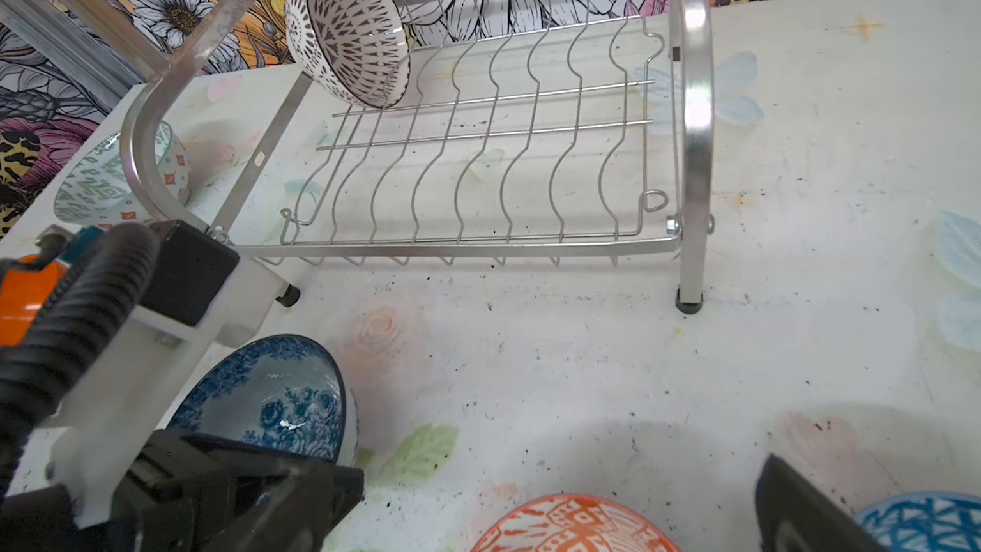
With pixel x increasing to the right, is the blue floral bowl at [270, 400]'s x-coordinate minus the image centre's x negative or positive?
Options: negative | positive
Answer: negative
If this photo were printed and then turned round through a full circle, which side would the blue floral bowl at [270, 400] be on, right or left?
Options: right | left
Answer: left
